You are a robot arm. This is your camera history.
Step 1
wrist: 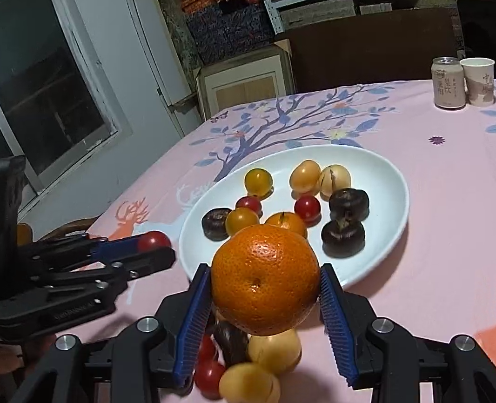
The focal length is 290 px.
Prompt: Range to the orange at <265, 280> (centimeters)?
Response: 10.3

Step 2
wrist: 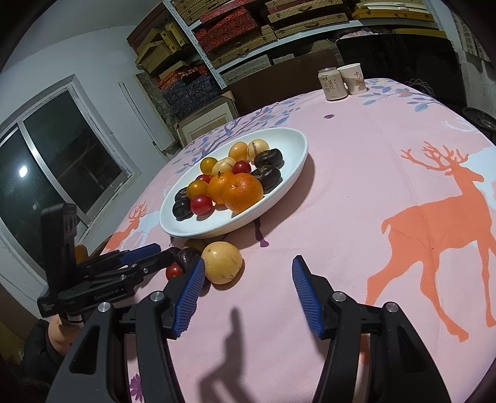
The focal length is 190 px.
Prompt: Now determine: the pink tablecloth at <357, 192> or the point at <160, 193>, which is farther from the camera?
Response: point at <160, 193>

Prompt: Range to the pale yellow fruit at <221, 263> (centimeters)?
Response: 16.4

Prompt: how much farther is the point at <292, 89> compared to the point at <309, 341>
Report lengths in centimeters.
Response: 101.3

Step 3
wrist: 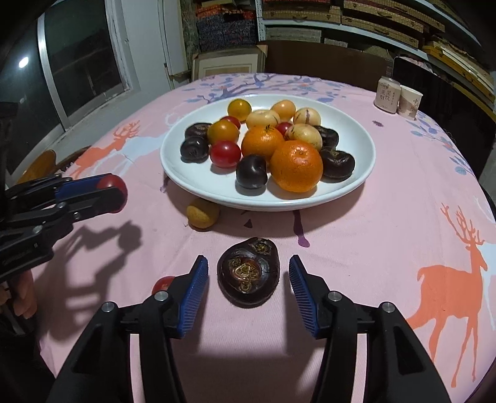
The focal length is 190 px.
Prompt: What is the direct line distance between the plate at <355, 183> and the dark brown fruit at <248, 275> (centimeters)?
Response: 10.7

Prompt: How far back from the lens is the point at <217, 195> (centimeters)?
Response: 13.5

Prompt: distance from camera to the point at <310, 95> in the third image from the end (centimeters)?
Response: 68.3

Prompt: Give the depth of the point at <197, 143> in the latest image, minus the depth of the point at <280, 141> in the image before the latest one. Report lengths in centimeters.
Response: -11.1

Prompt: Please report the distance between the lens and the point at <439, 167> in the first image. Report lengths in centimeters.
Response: 30.8

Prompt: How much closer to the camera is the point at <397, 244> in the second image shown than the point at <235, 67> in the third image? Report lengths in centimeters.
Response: 100.2

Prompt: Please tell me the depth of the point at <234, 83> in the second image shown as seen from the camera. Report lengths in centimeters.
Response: 120.9

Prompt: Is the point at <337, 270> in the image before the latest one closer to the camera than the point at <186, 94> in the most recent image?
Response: yes

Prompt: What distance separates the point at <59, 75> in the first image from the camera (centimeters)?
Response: 116.5

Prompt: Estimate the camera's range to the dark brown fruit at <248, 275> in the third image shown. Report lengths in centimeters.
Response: 11.6

